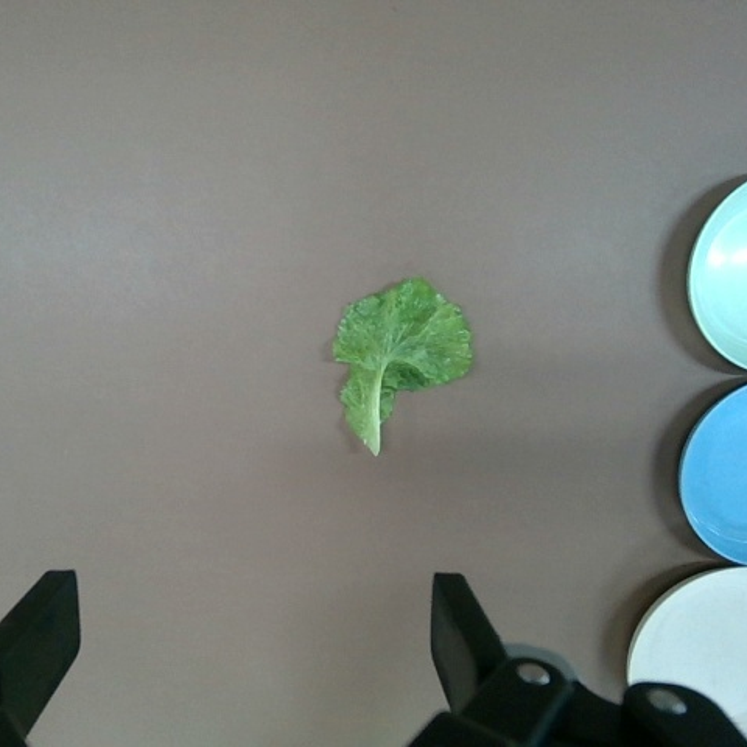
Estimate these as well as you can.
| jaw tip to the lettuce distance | 44.9 cm |
